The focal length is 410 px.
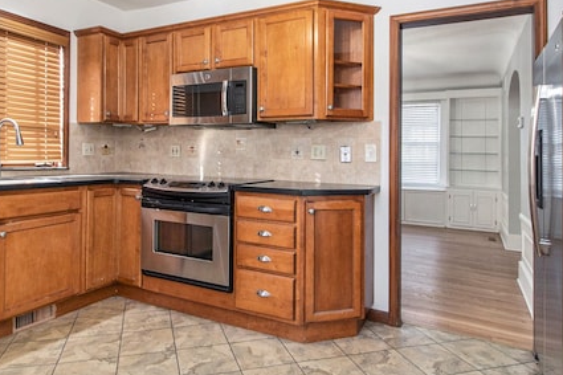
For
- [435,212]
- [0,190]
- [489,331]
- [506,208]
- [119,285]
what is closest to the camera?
[0,190]

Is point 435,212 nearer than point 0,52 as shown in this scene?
No

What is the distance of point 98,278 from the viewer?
10.1ft

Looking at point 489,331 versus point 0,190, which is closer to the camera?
point 0,190

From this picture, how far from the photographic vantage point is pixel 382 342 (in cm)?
267

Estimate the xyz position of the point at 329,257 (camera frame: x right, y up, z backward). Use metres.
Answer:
(0.29, -0.43, -2.63)

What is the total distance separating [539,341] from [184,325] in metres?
2.06

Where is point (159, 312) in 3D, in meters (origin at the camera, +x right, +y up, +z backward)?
(-0.90, -0.91, -3.04)

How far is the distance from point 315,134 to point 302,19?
86 centimetres

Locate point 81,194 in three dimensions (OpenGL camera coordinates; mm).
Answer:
(-1457, -45, -2910)

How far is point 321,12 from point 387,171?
1.19m

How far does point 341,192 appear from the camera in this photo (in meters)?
2.60

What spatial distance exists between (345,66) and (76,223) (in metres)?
2.25

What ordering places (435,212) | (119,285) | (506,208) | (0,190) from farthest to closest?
(435,212) → (506,208) → (119,285) → (0,190)

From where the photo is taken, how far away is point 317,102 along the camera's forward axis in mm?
2791

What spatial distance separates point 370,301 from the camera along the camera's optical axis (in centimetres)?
296

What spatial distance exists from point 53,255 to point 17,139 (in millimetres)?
809

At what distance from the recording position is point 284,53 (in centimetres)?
286

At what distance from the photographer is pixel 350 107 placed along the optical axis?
299 cm

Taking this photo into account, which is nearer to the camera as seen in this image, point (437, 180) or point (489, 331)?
point (489, 331)

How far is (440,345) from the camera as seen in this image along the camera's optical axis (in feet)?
8.64

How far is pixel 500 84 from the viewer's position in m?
6.53

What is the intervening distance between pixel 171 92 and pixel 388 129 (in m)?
1.75
